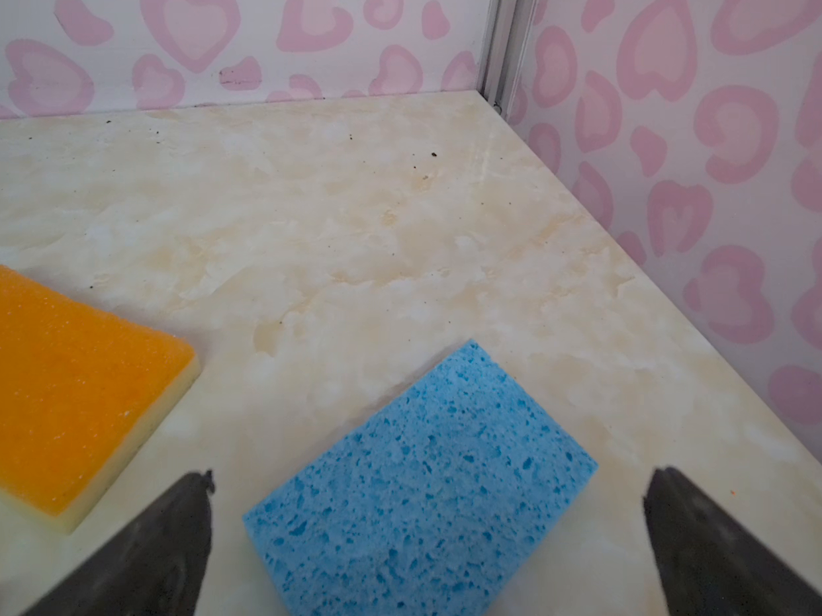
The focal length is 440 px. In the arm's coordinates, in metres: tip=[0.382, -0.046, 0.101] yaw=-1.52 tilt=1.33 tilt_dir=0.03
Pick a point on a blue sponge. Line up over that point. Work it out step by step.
Blue sponge: at (394, 536)
Spot straight below the gripper: (403, 603)
Gap right in the image ≈ -0.003 m
Gap up in the image ≈ 0.018 m
Image right, in the arm's axes = (cos(yaw), sin(yaw)) = (cos(-1.52), sin(-1.52)) = (0.051, -0.999)
Image up, in the arm's axes = (-sin(yaw), cos(yaw)) = (0.999, 0.051)
Move = gap right × image right + gap up × image up = -0.003 × (0.051, -0.999) + 0.018 × (0.999, 0.051) = (0.018, 0.004) m
New position = tip + move = (0.382, -0.046) + (0.018, 0.004) = (0.400, -0.042) m
Distance to move = √(0.018² + 0.004²) = 0.018 m
Lined up before moving (within 0.02 m)? 0.018 < 0.02, so yes
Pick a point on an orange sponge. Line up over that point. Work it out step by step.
Orange sponge: at (15, 382)
Spot straight below the gripper: (403, 603)
Gap right in the image ≈ -0.156 m
Gap up in the image ≈ 0.063 m
Image right, in the arm's axes = (cos(yaw), sin(yaw)) = (cos(-1.52), sin(-1.52)) = (0.051, -0.999)
Image up, in the arm's axes = (-sin(yaw), cos(yaw)) = (0.999, 0.051)
Move = gap right × image right + gap up × image up = -0.156 × (0.051, -0.999) + 0.063 × (0.999, 0.051) = (0.055, 0.159) m
New position = tip + move = (0.382, -0.046) + (0.055, 0.159) = (0.437, 0.113) m
Distance to move = √(0.055² + 0.159²) = 0.168 m
Lined up before moving (within 0.02 m)? 0.168 ≥ 0.02, so no
